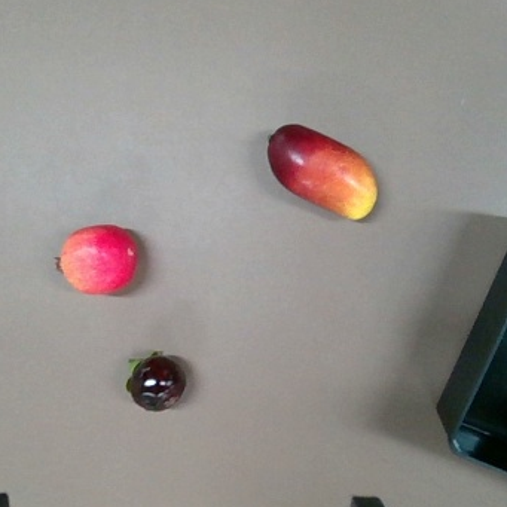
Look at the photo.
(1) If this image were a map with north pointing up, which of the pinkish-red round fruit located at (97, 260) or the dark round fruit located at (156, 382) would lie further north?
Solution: the pinkish-red round fruit
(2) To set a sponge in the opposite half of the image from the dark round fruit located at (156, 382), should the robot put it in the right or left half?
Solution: right
